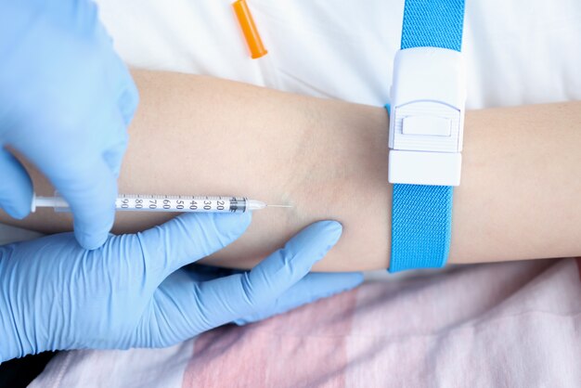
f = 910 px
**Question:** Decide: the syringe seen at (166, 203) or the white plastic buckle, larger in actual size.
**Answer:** syringe

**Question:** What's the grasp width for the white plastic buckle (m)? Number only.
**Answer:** 0.029

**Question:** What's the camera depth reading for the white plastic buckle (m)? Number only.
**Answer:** 0.367

